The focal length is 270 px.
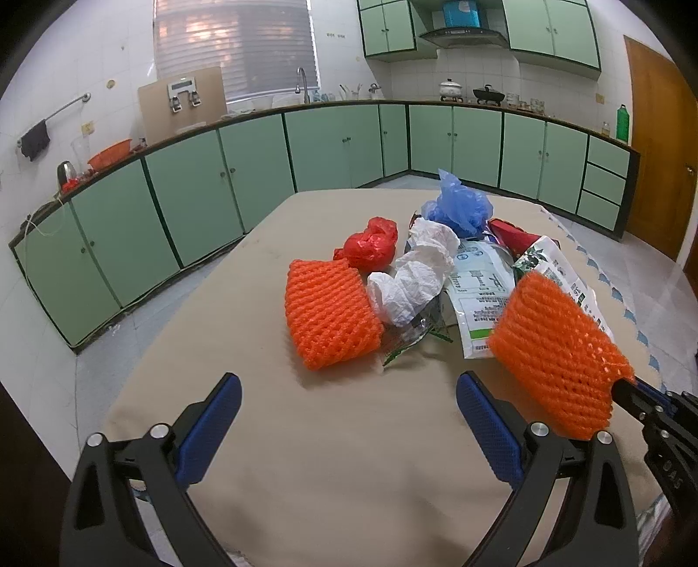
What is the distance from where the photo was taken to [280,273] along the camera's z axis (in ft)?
1.023

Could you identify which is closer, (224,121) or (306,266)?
(306,266)

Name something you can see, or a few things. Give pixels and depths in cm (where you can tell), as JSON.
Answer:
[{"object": "crumpled white bag", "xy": [415, 279], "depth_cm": 19.6}, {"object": "red bag", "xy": [371, 244], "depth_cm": 26.7}, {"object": "blue bag", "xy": [460, 207], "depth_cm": 23.9}, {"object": "clear packet", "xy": [480, 279]}]

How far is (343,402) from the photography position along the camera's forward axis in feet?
0.587

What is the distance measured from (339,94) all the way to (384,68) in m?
0.831

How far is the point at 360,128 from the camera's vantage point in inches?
67.78

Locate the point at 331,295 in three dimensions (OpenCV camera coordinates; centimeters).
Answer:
(-1.4, 0.0, 21.1)

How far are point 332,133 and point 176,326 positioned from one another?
5.767ft

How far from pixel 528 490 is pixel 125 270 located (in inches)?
61.09

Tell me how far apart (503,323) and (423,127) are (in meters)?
2.464

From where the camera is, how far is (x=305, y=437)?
0.160 m

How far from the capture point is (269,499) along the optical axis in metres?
0.125

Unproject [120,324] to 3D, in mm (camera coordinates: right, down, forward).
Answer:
(-1256, 155, 1057)

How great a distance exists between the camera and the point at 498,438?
6.9 centimetres

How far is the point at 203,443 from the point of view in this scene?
2.75 inches

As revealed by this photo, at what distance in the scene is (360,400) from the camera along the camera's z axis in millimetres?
179

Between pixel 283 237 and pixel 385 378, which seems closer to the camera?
pixel 385 378

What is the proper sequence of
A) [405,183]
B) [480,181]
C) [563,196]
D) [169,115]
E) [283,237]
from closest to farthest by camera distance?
[283,237] → [169,115] → [563,196] → [480,181] → [405,183]
